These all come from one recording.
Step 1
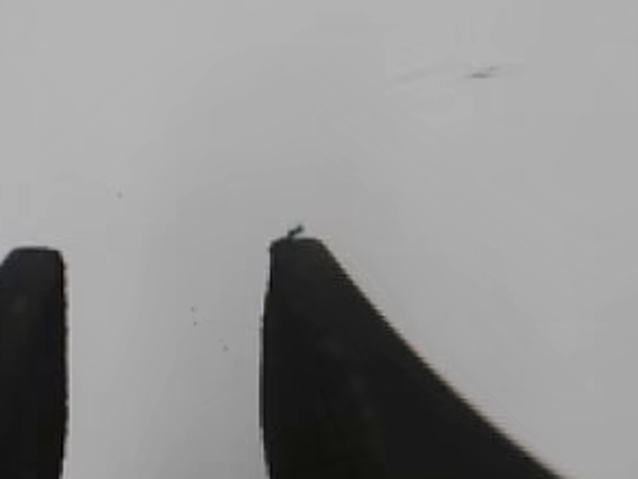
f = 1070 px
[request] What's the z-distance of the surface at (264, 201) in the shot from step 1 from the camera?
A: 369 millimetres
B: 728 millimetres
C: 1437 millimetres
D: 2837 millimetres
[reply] A
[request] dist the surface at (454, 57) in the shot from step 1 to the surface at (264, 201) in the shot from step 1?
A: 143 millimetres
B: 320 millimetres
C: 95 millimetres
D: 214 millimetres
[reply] C
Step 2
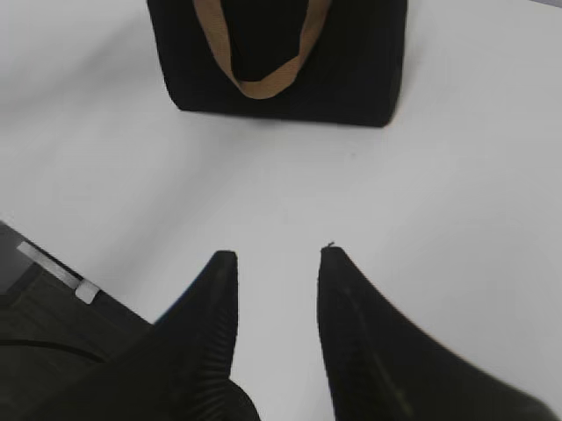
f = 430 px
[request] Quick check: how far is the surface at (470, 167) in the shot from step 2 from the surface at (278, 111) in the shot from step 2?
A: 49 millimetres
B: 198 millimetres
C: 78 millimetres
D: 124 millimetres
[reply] B
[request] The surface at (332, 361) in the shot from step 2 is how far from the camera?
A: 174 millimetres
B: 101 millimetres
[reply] B
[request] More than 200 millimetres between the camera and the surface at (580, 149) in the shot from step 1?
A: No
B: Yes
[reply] B
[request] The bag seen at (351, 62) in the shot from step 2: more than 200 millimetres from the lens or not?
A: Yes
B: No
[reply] A
